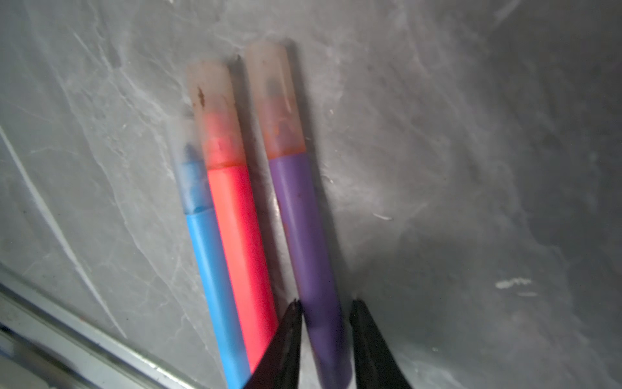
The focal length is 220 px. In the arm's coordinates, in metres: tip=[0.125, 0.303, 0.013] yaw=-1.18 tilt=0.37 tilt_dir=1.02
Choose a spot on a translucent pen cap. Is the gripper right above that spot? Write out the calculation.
Translucent pen cap: at (275, 100)
Spot straight below the gripper: (322, 312)
Error right in the image ≈ -0.016 m
Error up in the image ≈ 0.081 m
Image right, in the arm's axes = (cos(yaw), sin(yaw)) = (cos(-1.18), sin(-1.18)) = (0.381, -0.925)
Image up, in the arm's axes = (-sin(yaw), cos(yaw)) = (0.925, 0.381)
Move = error right · image right + error up · image up = -0.016 · (0.381, -0.925) + 0.081 · (0.925, 0.381) = (0.069, 0.046) m
Target = tip + move = (0.125, 0.303) + (0.069, 0.046) = (0.194, 0.349) m
Length of the move = √(0.069² + 0.046²) = 0.083 m
Lined up (within 0.02 m)? 0.083 ≥ 0.02, so no
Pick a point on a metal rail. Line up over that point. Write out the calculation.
Metal rail: at (67, 336)
Spot straight below the gripper: (322, 312)
Error right in the image ≈ -0.164 m
Error up in the image ≈ -0.043 m
Image right, in the arm's axes = (cos(yaw), sin(yaw)) = (cos(-1.18), sin(-1.18)) = (0.381, -0.925)
Image up, in the arm's axes = (-sin(yaw), cos(yaw)) = (0.925, 0.381)
Move = error right · image right + error up · image up = -0.164 · (0.381, -0.925) + (-0.043) · (0.925, 0.381) = (-0.102, 0.135) m
Target = tip + move = (0.125, 0.303) + (-0.102, 0.135) = (0.023, 0.438) m
Length of the move = √((-0.102)² + 0.135²) = 0.169 m
Already lined up (within 0.02 m)? 0.169 ≥ 0.02, so no
